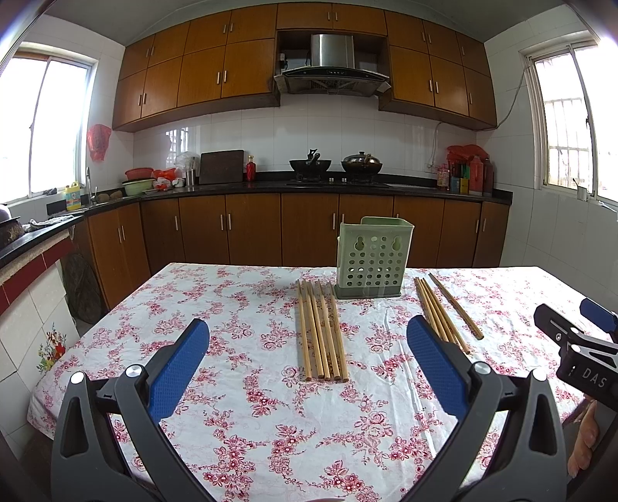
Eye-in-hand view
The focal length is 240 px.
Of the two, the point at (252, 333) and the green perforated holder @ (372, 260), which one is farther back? The green perforated holder @ (372, 260).
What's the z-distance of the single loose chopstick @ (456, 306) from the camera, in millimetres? ~391 mm.
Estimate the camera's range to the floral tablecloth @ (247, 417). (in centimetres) ~19.3 cm.
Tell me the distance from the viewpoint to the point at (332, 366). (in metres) ~0.268 m.
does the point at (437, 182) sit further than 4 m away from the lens No.
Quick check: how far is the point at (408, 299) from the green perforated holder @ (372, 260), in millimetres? ~113 mm.
